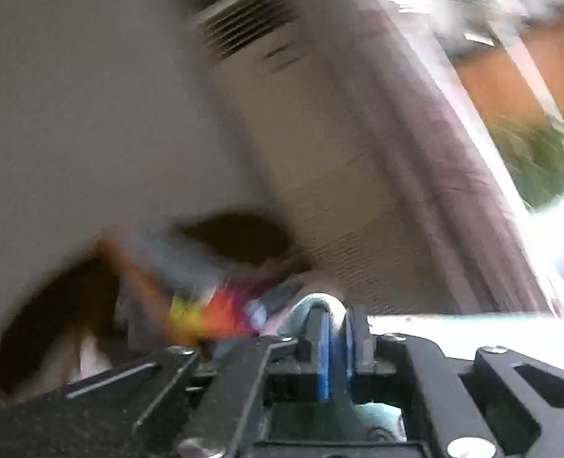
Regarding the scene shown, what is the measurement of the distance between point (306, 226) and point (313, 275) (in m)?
0.230

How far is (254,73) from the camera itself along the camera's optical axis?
5.102 feet

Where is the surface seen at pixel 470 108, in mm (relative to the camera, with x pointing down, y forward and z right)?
(-272, 940, 422)

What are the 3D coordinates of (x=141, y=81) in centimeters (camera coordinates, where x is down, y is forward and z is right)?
(-61.4, 179.6, -60.8)

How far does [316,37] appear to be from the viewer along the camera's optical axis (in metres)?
1.380

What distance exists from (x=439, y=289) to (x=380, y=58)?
2.602 ft

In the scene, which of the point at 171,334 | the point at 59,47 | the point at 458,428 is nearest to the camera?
the point at 458,428

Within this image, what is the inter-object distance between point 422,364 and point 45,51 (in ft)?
7.467

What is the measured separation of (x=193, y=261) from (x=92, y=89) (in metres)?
1.035

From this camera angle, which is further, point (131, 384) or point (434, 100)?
point (434, 100)

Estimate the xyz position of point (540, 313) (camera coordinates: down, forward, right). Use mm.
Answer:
(179, 803, 516)

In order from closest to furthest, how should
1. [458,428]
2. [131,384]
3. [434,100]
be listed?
[458,428]
[131,384]
[434,100]

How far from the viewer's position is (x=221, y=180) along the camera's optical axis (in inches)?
70.35

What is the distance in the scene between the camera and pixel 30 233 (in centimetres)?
196.9

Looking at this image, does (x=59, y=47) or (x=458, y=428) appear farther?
(x=59, y=47)

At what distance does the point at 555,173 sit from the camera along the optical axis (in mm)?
1341

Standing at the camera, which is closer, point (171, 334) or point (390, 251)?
point (171, 334)

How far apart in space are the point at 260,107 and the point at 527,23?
3.591ft

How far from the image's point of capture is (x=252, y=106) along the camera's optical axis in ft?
5.141

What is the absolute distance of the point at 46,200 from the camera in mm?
1934

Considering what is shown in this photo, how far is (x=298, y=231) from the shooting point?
1560 mm

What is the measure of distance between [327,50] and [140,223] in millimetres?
1045

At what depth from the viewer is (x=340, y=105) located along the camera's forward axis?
147.2 cm
